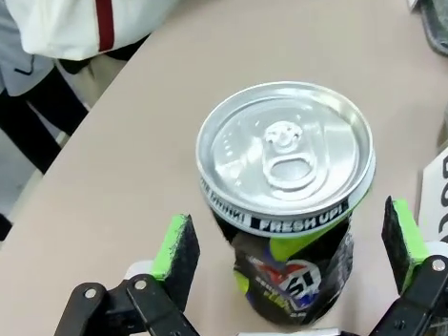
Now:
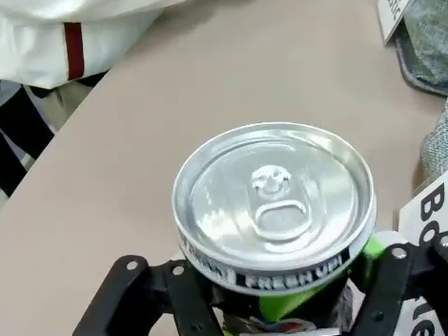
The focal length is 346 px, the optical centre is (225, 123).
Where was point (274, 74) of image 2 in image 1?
[302, 42]
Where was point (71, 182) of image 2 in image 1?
[109, 149]
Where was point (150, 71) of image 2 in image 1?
[181, 42]
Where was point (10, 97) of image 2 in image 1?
[43, 77]
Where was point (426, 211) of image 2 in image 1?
[447, 169]
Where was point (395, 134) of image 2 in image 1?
[419, 97]
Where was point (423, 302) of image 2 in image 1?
hidden
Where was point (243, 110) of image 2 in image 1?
[272, 76]
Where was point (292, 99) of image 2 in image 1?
[319, 65]
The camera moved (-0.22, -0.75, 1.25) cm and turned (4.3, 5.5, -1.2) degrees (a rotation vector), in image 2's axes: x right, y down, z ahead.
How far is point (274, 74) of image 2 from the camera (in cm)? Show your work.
Match in image 1: (302, 42)
Lens distortion: small
Corrected for the turn = (302, 42) rotated by (-4.3, -5.5, 1.2) degrees = (268, 71)
Parallax in x = 268 - 274 = -6 px, too small to triangulate
Estimated depth ~ 34.3 cm
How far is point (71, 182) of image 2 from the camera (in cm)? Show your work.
Match in image 1: (109, 149)
Lens distortion: too large to triangulate
Estimated depth ~ 25.7 cm
